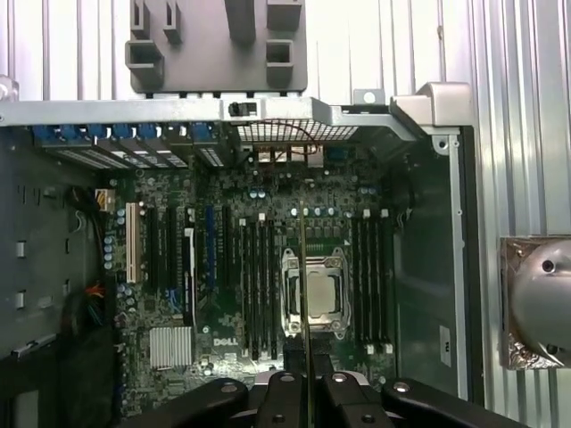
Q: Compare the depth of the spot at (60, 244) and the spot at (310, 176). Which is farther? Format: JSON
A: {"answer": "spot at (310, 176)"}
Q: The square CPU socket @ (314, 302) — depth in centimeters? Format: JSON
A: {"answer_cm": 38.7}
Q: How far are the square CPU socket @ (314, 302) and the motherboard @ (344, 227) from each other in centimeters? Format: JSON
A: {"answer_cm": 9.0}
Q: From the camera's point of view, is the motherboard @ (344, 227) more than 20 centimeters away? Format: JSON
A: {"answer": true}
